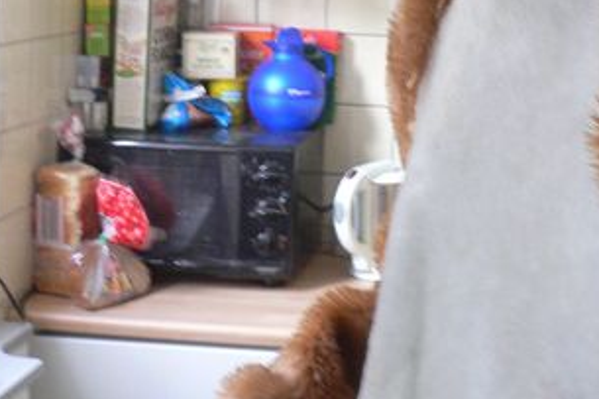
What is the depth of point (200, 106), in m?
2.539
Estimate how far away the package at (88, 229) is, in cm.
236.0
